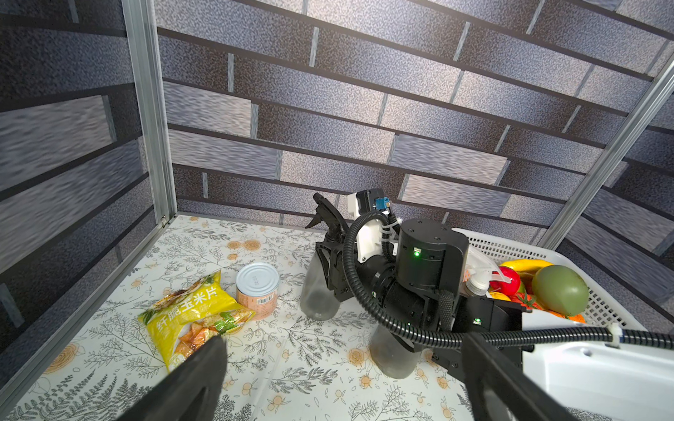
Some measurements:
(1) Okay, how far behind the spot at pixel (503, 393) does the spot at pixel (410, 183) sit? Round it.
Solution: 63 cm
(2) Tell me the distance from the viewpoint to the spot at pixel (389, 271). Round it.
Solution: 29 cm
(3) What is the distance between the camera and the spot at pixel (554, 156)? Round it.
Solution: 70 cm
